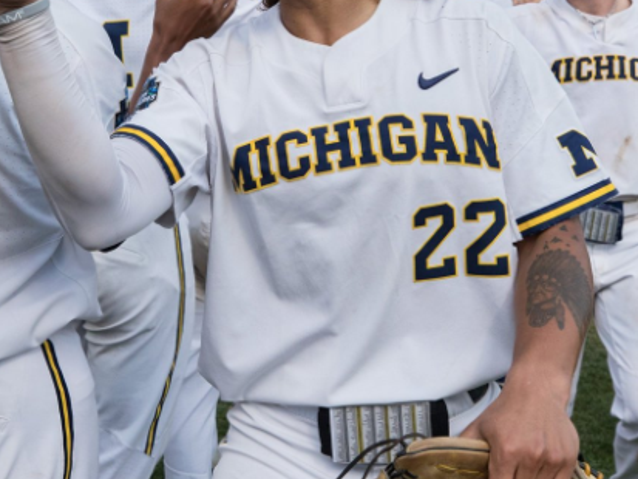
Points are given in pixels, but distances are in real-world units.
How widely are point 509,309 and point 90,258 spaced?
973mm

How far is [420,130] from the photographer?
2657 mm

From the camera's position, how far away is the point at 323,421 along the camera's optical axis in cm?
264

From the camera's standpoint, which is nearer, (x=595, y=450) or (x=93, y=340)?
(x=93, y=340)

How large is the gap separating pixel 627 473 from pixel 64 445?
2959mm

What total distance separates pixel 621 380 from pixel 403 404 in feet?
8.45

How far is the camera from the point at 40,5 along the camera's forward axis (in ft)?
6.87

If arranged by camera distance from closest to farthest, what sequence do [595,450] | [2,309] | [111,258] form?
[2,309]
[111,258]
[595,450]

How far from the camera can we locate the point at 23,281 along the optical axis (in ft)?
8.50

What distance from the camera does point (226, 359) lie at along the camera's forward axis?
2.71 metres

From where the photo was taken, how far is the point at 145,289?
141 inches

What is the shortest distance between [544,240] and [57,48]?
1163 millimetres

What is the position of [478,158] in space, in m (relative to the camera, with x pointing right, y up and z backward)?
(0.34, 0.18, -2.66)

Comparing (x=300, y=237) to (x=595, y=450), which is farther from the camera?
(x=595, y=450)

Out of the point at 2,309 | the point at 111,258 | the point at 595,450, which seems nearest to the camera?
the point at 2,309

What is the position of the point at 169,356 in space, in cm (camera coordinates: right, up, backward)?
(-47, -37, -377)

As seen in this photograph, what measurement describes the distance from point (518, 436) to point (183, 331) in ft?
5.75

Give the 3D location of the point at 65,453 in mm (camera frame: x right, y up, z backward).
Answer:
(-559, -473, -2616)

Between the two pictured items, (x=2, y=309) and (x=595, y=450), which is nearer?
(x=2, y=309)

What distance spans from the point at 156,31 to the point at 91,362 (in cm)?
114

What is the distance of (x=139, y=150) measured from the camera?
8.08 feet

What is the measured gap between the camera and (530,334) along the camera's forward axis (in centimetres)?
259

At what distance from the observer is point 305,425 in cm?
267
